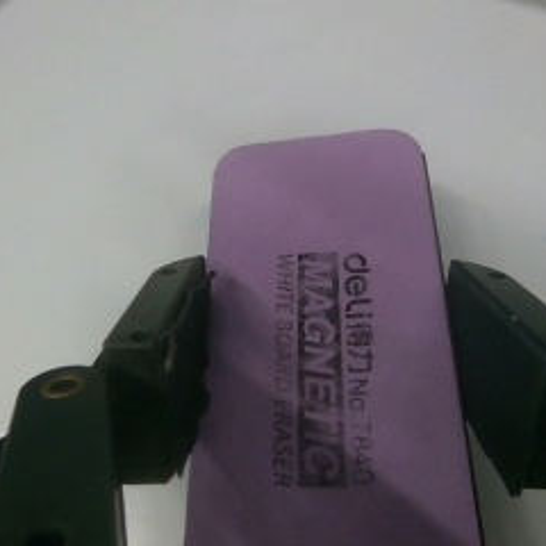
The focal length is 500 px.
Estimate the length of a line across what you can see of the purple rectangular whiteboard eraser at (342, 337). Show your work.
True size ~ 4.2 cm
Opposite edges: (210, 337), (449, 337)
Size in the image = 449 - 210 = 239 px
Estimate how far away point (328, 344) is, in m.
0.085
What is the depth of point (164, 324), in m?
0.074
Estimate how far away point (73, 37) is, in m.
0.200
